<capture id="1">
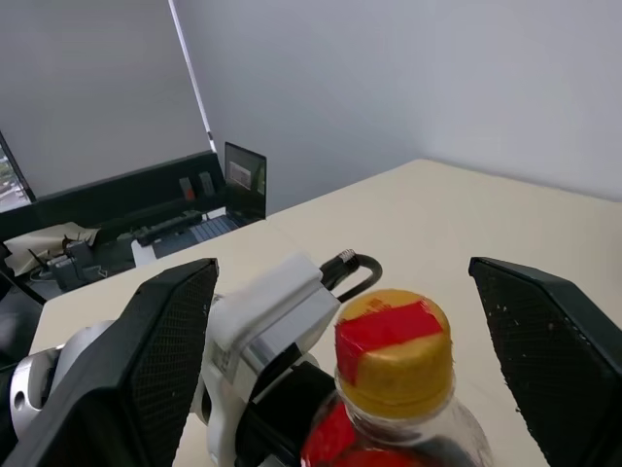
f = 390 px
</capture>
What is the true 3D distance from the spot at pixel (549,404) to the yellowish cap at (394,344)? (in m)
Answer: The direct distance between the spot at pixel (549,404) and the yellowish cap at (394,344) works out to 0.031 m.
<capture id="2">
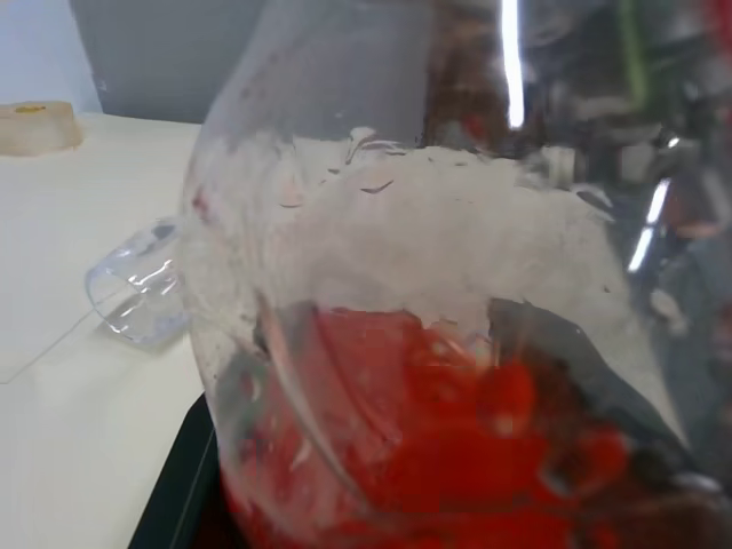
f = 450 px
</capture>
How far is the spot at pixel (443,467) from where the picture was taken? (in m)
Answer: The spot at pixel (443,467) sits 0.096 m from the camera.
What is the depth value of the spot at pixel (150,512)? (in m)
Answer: From the lens, the spot at pixel (150,512) is about 0.063 m away.
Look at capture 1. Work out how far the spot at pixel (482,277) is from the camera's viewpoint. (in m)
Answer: The camera is separated from the spot at pixel (482,277) by 0.094 m.
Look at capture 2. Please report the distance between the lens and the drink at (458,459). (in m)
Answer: The depth of the drink at (458,459) is 0.098 m.
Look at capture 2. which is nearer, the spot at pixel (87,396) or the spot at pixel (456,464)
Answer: Of the spot at pixel (87,396) and the spot at pixel (456,464), the lower depth value goes to the spot at pixel (456,464).
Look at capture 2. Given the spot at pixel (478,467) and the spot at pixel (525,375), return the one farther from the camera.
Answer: Of the pair the spot at pixel (478,467) and the spot at pixel (525,375), the one farther out is the spot at pixel (525,375).
